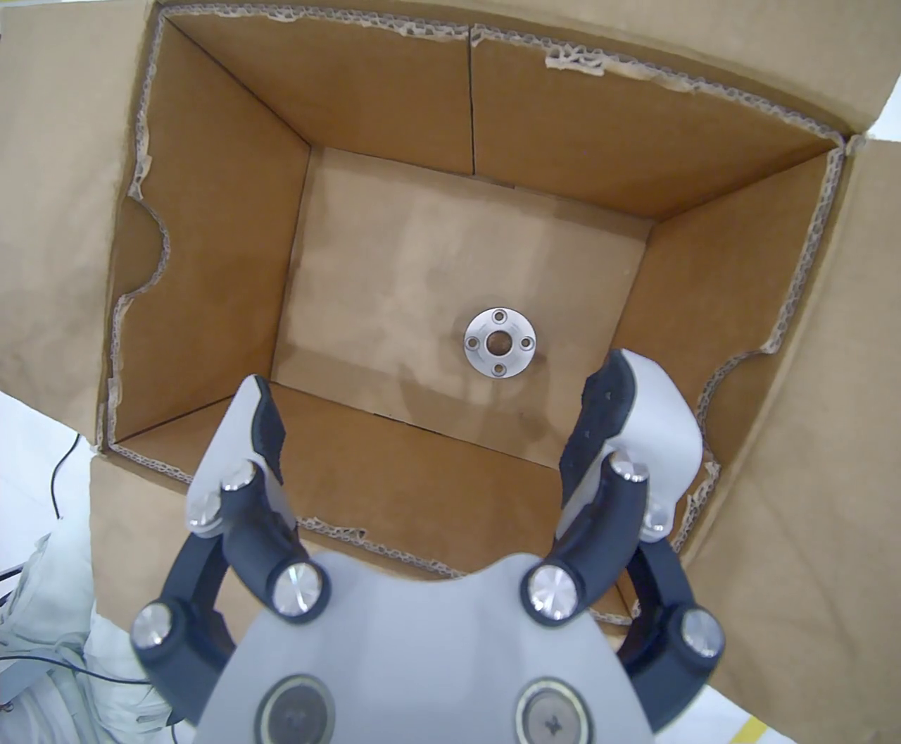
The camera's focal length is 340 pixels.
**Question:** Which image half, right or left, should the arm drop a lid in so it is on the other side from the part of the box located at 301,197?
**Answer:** right

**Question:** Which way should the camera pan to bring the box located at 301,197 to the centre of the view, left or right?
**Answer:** left

